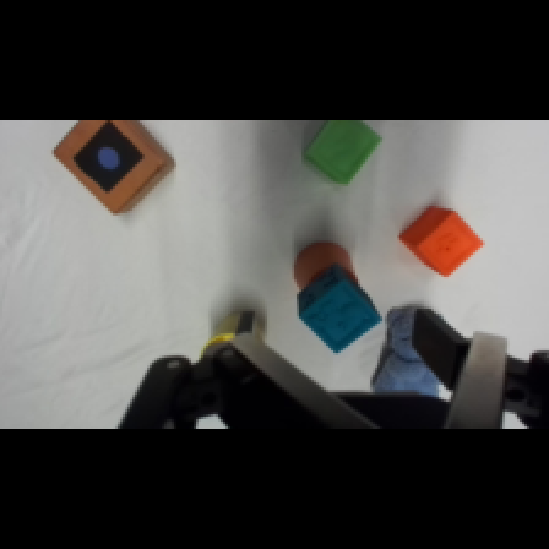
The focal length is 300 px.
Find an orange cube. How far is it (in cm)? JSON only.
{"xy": [439, 241], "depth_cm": 31.9}
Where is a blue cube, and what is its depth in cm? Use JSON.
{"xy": [339, 310], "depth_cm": 26.3}
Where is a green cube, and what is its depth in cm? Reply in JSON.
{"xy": [341, 150], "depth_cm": 29.8}
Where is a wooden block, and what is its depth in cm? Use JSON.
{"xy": [113, 162], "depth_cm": 31.8}
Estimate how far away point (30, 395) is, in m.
0.447
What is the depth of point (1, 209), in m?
0.369
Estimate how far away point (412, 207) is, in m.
0.369
